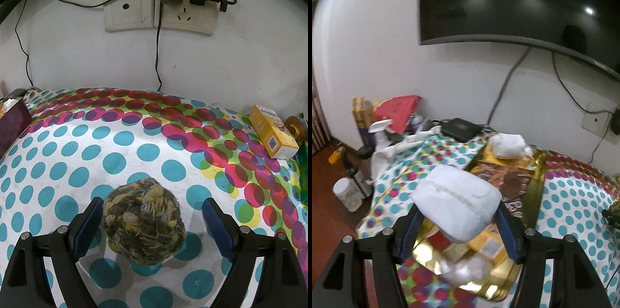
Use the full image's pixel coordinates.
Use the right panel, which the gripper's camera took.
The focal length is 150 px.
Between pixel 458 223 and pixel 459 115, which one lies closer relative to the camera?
pixel 458 223

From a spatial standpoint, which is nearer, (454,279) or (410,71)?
(454,279)

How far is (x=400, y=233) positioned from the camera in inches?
2.62

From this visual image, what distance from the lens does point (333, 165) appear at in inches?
47.16

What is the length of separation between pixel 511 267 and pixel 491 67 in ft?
1.613

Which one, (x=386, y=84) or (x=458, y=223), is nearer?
(x=458, y=223)

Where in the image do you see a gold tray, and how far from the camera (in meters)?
[539, 169], 0.298 meters

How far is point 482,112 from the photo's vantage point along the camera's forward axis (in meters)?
0.484

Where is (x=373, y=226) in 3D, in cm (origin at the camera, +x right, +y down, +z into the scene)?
(-17.8, 13.8, 21.2)

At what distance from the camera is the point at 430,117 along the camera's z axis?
0.591 meters

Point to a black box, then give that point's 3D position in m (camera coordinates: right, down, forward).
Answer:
[461,129], at (-0.014, -0.080, 0.464)

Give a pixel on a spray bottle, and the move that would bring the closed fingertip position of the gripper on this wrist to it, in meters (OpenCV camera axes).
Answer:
(379, 135), offset (-0.271, -0.108, 0.281)

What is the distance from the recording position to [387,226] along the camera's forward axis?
0.718 ft

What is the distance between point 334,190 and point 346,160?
117mm

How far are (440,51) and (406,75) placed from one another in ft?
0.655

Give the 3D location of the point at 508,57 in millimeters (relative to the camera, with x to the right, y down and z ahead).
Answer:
(126, -283, 342)

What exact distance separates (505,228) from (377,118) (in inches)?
23.07

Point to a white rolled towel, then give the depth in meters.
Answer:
(456, 201), 0.089 meters

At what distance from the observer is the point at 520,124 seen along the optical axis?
447 millimetres

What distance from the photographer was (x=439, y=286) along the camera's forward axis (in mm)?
144

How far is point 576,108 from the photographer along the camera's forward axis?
325mm
